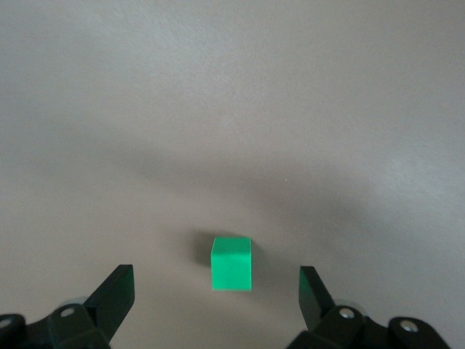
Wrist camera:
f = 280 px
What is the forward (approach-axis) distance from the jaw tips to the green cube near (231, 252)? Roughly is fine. 6cm
